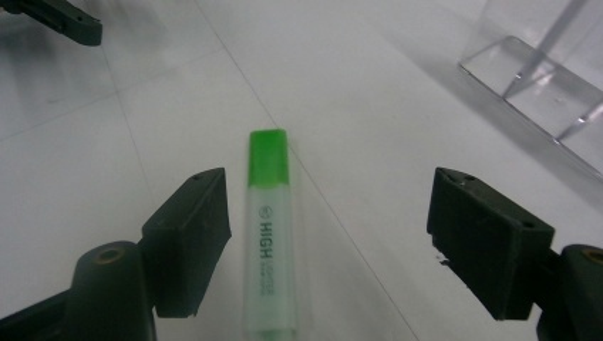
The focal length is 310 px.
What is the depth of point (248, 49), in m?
0.252
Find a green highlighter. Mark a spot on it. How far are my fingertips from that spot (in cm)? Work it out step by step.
Where the fingertips would meet: at (325, 194), depth ≈ 11.2 cm
Green highlighter: at (269, 228), depth ≈ 16.1 cm
Ahead = object depth - fingertip depth = 16.1 - 11.2 = 4.9 cm
Right of the fingertips ≈ -2.5 cm
Down from the fingertips ≈ 2.1 cm
Total distance = √(ahead² + right² + down²) = √(4.9² + (-2.5)² + 2.1²) = 5.9 cm
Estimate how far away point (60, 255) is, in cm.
17.7
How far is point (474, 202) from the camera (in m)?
0.078
